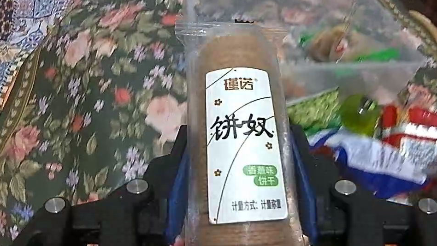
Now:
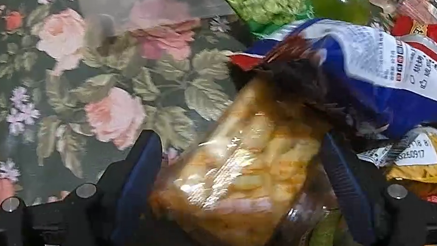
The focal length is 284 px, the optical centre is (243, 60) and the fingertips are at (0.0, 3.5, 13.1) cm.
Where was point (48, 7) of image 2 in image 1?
[152, 90]
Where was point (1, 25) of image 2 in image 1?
[110, 96]
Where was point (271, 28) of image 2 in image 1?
[310, 131]
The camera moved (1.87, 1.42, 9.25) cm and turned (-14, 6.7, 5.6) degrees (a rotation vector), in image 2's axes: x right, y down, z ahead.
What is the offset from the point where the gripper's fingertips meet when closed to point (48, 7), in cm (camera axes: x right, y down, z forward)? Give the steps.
Match in image 1: (152, 90)
Lens distortion: too large to triangulate
Depth ≈ 16.7 cm
Right of the camera ≈ -14.0 cm
Down from the camera ≈ -3.9 cm
Offset = (right, down, depth) − fingertips = (-14.0, -3.9, 16.7) − (0.0, 3.5, 13.1) = (-14.0, -7.4, 3.6) cm
Between the fingers? no
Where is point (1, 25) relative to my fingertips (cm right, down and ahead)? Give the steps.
Match in image 1: (110, 96)
Lens distortion: too large to triangulate
Depth ≈ 15.0 cm
Right of the camera ≈ -17.8 cm
Down from the camera ≈ -2.6 cm
Offset = (right, down, depth) − fingertips = (-17.8, -2.6, 15.0) − (0.0, 3.5, 13.1) = (-17.8, -6.1, 1.9) cm
Between the fingers? no
